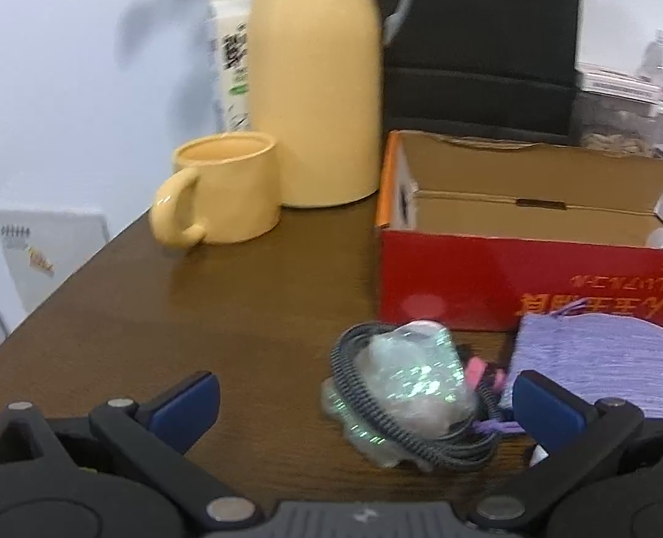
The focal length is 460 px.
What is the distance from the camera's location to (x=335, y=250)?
0.381 meters

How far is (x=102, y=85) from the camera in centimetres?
72.2

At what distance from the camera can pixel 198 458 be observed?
207 millimetres

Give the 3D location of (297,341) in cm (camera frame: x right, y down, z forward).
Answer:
(-2.1, 4.5, 28.3)

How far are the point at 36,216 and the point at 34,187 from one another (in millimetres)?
70

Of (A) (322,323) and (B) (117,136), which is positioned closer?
(A) (322,323)

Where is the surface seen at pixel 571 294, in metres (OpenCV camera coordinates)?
(0.144, 0.016, 0.252)

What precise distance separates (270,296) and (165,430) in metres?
0.223

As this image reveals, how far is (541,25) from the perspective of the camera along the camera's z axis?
1.425 feet

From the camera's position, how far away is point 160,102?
2.351 ft

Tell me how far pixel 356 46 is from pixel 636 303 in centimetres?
31.9

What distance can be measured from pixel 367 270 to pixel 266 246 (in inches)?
3.68

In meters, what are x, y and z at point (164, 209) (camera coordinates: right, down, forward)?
(-0.129, -0.045, 0.337)

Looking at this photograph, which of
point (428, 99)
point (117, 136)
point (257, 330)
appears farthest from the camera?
point (117, 136)

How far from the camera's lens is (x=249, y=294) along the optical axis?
0.329 m

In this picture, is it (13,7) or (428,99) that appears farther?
(13,7)

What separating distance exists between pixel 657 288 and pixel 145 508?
0.297 meters

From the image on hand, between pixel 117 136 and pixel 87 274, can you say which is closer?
pixel 87 274

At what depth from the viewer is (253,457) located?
0.684 feet

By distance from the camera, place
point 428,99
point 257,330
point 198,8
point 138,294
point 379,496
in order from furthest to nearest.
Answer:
point 198,8, point 428,99, point 138,294, point 257,330, point 379,496

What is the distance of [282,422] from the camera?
0.227m

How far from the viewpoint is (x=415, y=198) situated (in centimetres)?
46.2

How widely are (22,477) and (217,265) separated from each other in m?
0.313
